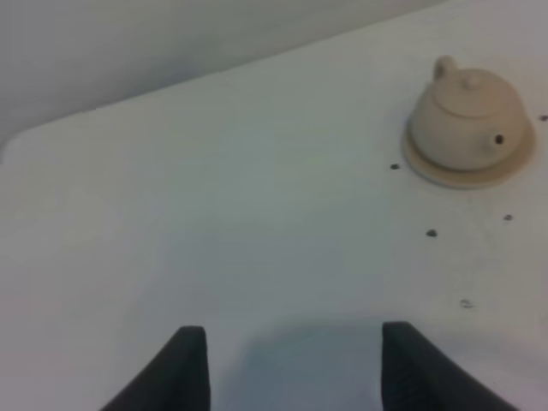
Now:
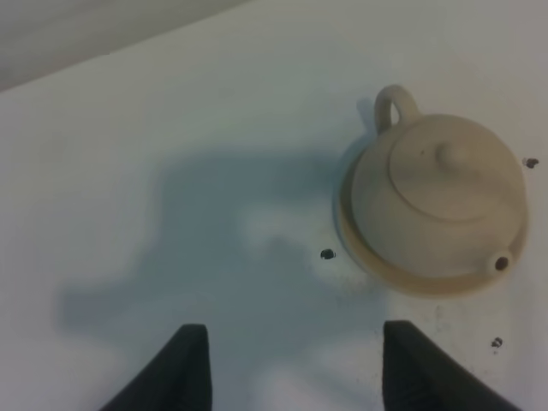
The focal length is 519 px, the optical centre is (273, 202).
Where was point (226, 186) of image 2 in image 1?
[310, 139]
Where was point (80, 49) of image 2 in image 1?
[222, 71]
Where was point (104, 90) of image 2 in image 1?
[236, 90]
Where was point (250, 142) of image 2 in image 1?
[327, 116]
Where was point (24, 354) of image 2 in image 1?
[183, 220]
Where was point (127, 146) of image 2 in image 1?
[249, 119]
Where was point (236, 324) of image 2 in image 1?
[313, 207]
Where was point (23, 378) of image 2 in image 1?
[182, 232]
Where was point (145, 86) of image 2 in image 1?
[262, 88]
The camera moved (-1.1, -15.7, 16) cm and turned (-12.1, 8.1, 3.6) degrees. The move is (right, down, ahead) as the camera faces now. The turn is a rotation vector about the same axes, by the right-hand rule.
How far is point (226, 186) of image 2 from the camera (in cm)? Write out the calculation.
Same point in image 1: (310, 139)
Lens distortion: small
Without the rotation = (310, 139) rotated by (12.1, -8.1, -3.6) degrees = (228, 23)
Shift in y = 23 − 186 = -163 px
Pixels from centre = 23 − 202 = -179 px
Depth = (focal length × move down − pixels from centre × move ahead) / shift = (519 × (-15.7) − (-179) × 16) / (-163) = (-8148.3 − (-2864)) / (-163) = -5284.3 / (-163) = 32.4 cm
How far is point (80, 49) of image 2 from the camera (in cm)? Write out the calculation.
Same point in image 1: (222, 71)
Lens distortion: small
Without the rotation = (222, 71) rotated by (12.1, -8.1, -3.6) degrees = (126, -53)
Shift in y = -53 − 49 = -102 px
Pixels from centre = -53 − 202 = -255 px
Depth = (focal length × move down − pixels from centre × move ahead) / shift = (519 × (-15.7) − (-255) × 16) / (-102) = (-8148.3 − (-4080)) / (-102) = -4068.3 / (-102) = 39.9 cm
